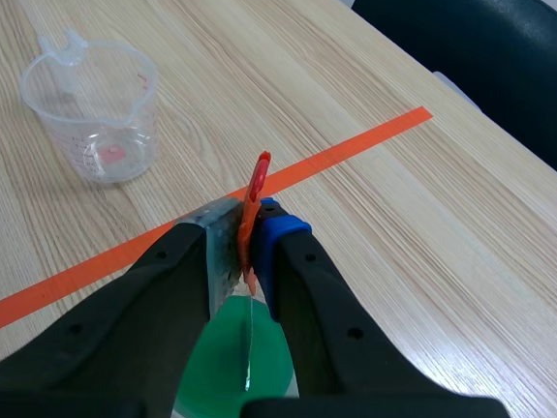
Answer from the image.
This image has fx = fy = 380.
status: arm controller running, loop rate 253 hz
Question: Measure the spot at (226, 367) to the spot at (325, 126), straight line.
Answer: 25.8 centimeters

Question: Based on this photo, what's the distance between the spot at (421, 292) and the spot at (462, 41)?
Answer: 39.2 centimeters

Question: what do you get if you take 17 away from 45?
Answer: 45 minus 17 is 28.

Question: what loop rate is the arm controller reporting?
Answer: 253 hz

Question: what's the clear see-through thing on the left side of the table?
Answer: it's a clear plastic measuring cup.

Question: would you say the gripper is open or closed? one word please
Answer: closed

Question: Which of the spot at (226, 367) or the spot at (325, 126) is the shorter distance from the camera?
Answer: The spot at (226, 367)

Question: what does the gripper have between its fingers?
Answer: a small red-orange object

